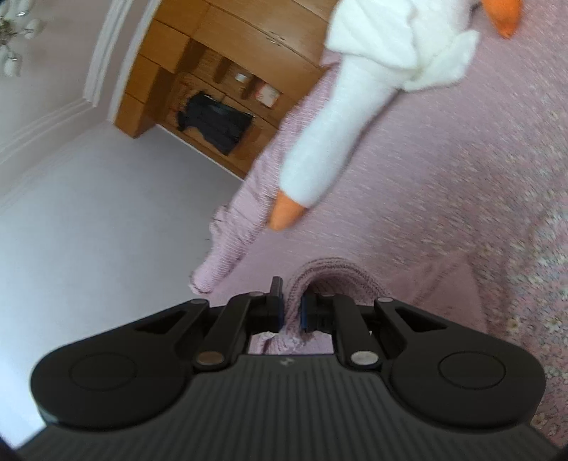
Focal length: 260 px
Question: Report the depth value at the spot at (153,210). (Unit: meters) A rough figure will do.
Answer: 2.4 meters

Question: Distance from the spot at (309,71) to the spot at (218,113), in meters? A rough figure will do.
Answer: 1.2 meters

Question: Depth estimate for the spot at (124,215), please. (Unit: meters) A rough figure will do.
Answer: 2.1 meters

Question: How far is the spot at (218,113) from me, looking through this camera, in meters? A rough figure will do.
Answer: 2.8 meters

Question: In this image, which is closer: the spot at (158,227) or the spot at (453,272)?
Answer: The spot at (453,272)

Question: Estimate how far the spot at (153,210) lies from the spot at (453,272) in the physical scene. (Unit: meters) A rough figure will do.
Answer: 2.6 meters

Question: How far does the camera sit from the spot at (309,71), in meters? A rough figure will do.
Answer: 2.1 meters

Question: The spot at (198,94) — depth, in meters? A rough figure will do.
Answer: 2.8 meters

